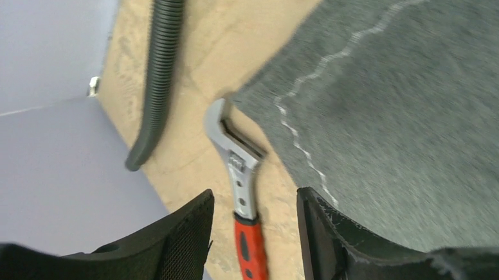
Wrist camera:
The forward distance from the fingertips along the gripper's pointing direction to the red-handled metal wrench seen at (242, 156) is 73 millimeters.
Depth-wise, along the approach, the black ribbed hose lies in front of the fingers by 149 millimeters.
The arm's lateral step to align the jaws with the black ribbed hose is 76 millimeters to the left.
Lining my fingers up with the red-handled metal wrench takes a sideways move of 19 millimeters to the left.
